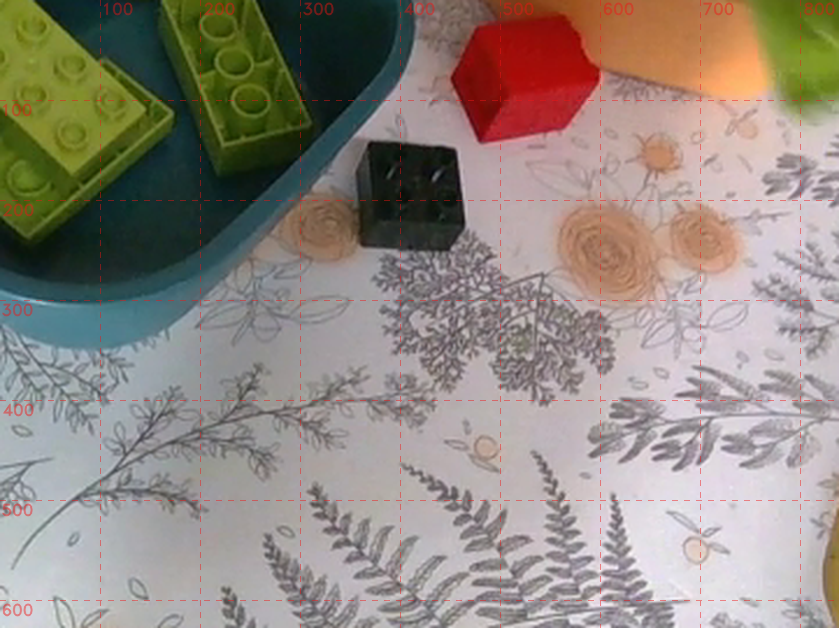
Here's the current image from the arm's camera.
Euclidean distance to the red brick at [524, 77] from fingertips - 24.8 cm
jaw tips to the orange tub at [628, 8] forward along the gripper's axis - 25.7 cm
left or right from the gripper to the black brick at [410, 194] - right
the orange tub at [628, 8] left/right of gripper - right
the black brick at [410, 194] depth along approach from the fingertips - 20.1 cm
